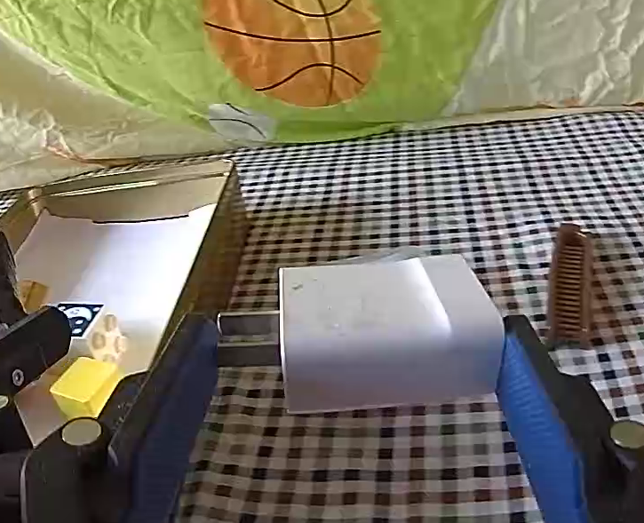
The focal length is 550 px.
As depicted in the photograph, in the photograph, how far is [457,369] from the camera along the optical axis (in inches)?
4.29

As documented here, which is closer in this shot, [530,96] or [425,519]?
[425,519]

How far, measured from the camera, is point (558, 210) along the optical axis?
369 millimetres

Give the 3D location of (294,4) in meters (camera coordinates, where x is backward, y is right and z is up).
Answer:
(-0.434, -0.026, 0.220)

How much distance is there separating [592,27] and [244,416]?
45.2cm

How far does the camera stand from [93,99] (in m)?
0.503

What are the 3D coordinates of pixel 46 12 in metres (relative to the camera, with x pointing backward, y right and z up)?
(-0.436, -0.270, 0.227)

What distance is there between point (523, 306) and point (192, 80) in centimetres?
35.4

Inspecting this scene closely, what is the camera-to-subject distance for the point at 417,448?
0.230 metres

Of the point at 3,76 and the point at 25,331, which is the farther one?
the point at 3,76

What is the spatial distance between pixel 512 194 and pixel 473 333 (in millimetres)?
321

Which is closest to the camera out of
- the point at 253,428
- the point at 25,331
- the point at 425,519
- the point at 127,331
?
the point at 25,331

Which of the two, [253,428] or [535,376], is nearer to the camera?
[535,376]

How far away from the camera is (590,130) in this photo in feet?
1.528

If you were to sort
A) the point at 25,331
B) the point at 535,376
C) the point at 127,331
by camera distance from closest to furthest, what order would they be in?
the point at 535,376, the point at 25,331, the point at 127,331

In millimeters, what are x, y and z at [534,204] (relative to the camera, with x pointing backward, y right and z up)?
(-381, 157, 39)

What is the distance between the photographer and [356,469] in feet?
0.743

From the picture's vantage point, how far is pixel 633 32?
435 millimetres

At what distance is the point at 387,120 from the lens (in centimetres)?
50.8

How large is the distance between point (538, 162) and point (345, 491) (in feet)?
1.077

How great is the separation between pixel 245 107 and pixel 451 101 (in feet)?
0.640

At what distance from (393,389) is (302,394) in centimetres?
1.9

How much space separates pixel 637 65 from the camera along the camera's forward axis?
45.3cm
